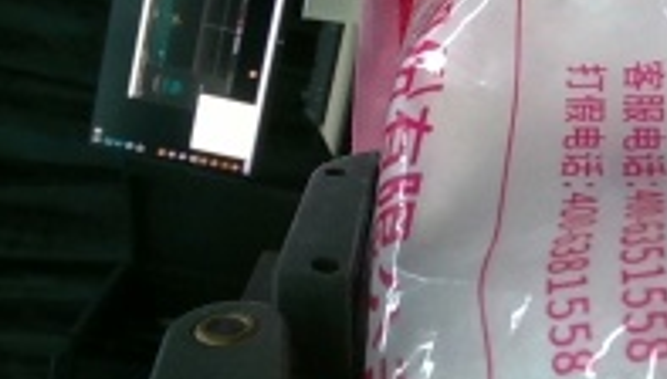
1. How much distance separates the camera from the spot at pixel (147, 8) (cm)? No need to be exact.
172 cm
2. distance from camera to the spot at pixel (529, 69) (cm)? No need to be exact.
9 cm
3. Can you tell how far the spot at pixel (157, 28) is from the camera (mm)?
1720 mm
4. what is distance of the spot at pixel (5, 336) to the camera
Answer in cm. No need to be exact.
222 cm
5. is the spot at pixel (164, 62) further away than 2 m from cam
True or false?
False
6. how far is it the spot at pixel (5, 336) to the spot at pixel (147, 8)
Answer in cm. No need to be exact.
109 cm
